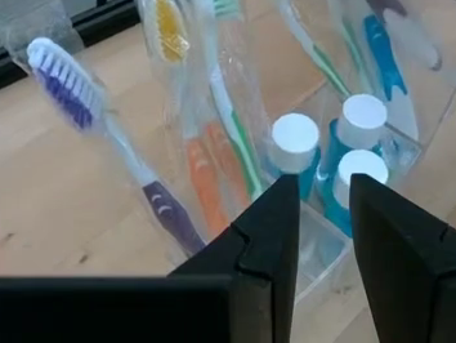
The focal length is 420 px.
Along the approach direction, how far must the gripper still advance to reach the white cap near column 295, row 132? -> approx. 3.5 in
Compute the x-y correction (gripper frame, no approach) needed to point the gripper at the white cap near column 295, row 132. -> left 0.2 in, then down 0.8 in
